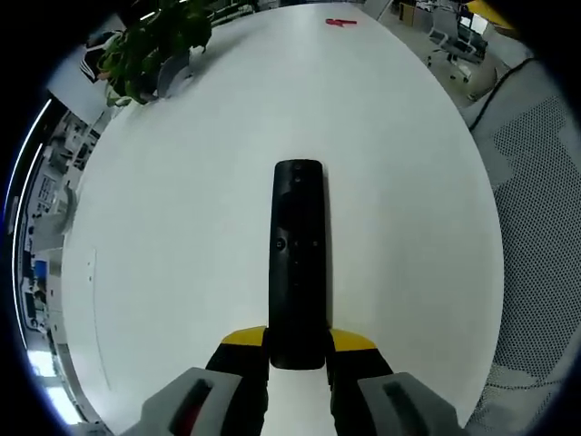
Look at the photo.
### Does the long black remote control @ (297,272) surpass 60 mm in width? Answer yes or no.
no

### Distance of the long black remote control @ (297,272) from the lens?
5 in

